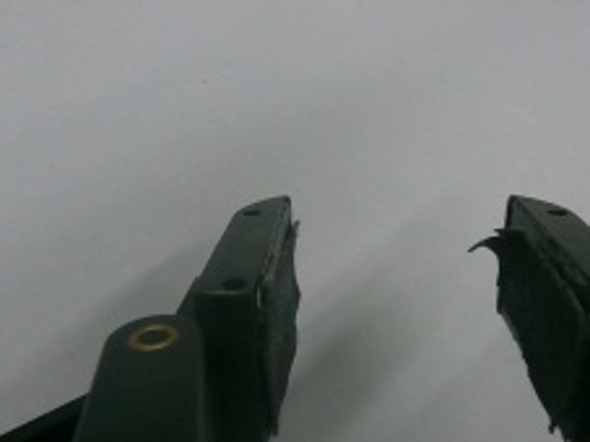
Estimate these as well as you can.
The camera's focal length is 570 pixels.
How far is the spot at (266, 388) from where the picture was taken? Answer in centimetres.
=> roughly 8 cm
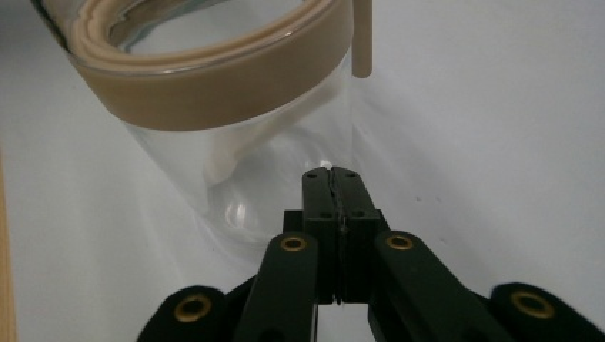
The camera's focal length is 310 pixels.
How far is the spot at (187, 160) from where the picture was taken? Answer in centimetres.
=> roughly 17 cm
